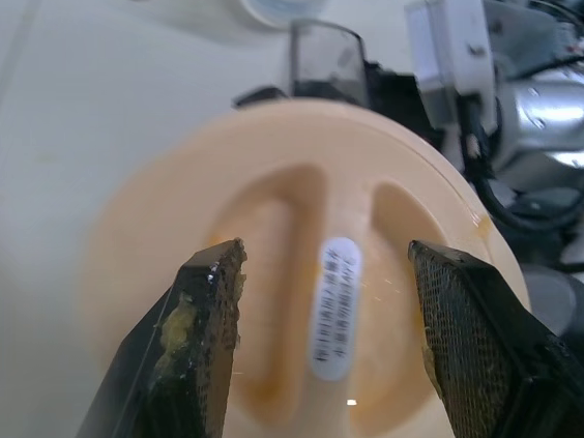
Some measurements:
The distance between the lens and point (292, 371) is 9cm.
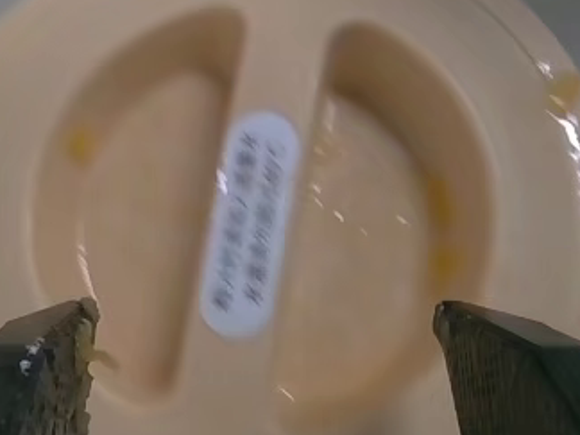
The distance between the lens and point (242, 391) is 12cm.
